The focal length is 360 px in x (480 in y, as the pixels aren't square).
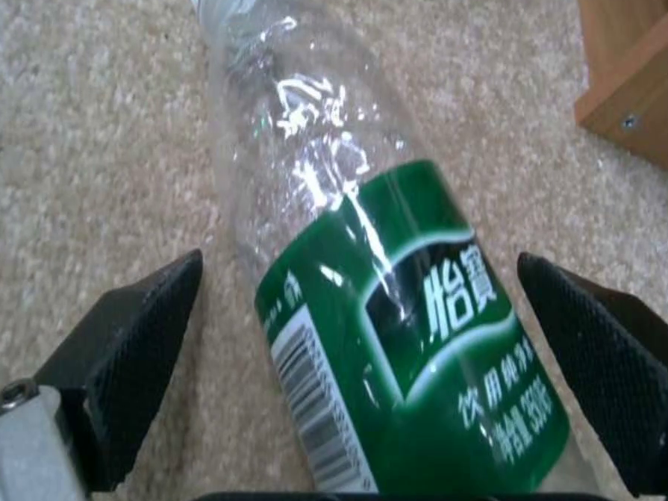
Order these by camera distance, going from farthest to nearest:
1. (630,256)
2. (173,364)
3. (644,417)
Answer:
(630,256), (173,364), (644,417)

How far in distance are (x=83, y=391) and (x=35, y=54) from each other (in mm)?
114

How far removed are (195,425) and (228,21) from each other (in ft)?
0.343

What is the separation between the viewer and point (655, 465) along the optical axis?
76 mm

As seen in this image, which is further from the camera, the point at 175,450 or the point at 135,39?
the point at 135,39

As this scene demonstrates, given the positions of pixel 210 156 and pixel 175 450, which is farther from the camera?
pixel 210 156

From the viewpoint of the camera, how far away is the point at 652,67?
175mm

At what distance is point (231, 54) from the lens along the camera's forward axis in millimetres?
125

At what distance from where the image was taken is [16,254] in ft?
0.365

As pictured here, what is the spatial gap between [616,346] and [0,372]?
162 millimetres

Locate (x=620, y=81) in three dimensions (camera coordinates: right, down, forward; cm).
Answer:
(14.6, -6.5, 18.6)

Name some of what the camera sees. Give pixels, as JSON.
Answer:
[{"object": "bottle", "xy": [386, 275]}]

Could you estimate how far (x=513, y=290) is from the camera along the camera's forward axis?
16.2 centimetres

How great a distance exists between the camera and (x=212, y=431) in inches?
4.59

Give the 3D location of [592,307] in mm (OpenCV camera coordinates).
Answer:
(65, 11, 92)

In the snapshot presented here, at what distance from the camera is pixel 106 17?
14.1cm

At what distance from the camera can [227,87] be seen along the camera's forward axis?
0.126 meters

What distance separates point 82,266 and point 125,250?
1.3cm
